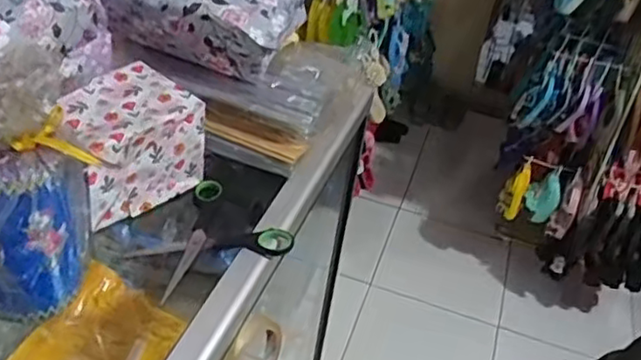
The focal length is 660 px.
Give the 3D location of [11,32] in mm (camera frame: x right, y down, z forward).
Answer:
(-225, -107, 483)

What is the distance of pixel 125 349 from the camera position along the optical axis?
0.70 metres

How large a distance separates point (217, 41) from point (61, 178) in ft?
0.90

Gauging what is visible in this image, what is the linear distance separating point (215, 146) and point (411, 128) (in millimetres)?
1923

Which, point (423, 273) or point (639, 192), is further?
point (423, 273)

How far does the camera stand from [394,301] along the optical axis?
1.95 m

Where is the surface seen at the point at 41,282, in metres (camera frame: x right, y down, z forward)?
(-0.213, 0.079, 0.506)

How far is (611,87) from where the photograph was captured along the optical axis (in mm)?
1649

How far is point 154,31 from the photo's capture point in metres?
0.72

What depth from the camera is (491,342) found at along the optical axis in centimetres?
187.6

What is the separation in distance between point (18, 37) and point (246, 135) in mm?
271

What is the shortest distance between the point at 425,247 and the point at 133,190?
64.10 inches

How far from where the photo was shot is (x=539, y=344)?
1.86m

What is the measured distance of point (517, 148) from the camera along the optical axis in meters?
1.88

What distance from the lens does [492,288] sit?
6.570ft

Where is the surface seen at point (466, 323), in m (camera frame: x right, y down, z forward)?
(0.424, 0.416, 1.917)

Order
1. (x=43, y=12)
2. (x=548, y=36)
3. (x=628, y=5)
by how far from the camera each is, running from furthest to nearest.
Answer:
(x=548, y=36) → (x=628, y=5) → (x=43, y=12)

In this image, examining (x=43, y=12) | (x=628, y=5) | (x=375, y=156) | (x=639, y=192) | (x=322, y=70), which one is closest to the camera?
(x=43, y=12)

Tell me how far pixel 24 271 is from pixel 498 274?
1.76m

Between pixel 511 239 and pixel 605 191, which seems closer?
pixel 605 191

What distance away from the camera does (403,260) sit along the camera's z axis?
2.08 meters

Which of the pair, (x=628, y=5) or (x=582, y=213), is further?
(x=582, y=213)

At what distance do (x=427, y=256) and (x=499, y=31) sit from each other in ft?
3.85
